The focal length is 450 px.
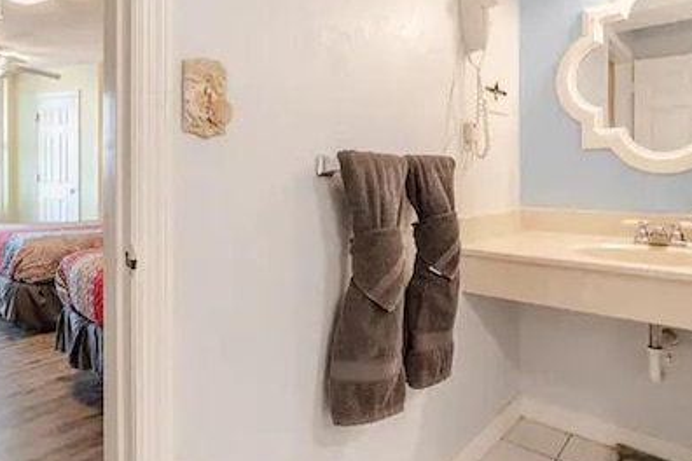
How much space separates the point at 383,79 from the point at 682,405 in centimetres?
162

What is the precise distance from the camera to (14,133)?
18.4ft

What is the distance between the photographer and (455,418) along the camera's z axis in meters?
1.68

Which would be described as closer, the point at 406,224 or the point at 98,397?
the point at 406,224

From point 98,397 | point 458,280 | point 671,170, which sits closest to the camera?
point 458,280

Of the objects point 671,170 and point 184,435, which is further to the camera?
point 671,170

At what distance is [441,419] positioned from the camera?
5.30 feet

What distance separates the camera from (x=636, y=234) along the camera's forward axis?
65.6 inches

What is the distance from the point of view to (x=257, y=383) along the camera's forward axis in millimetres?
1024

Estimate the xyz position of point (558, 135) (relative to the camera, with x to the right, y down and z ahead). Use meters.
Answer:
(0.93, -0.42, 1.90)

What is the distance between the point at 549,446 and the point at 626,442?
0.95 feet

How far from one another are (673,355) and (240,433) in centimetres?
159

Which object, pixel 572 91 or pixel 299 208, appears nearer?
pixel 299 208

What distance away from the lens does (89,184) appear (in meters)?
5.10

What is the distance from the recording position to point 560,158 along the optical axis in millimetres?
1909

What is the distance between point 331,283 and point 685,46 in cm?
162

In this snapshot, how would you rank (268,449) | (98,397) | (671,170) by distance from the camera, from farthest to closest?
(98,397) → (671,170) → (268,449)

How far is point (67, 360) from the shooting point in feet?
9.09

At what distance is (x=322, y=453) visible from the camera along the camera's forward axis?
1200mm

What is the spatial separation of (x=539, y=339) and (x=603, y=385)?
288mm

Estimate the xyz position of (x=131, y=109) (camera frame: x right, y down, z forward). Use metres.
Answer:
(-0.36, -0.21, 0.78)

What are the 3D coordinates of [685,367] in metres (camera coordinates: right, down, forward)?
(1.26, 0.50, 1.68)

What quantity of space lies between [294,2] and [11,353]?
2921 mm
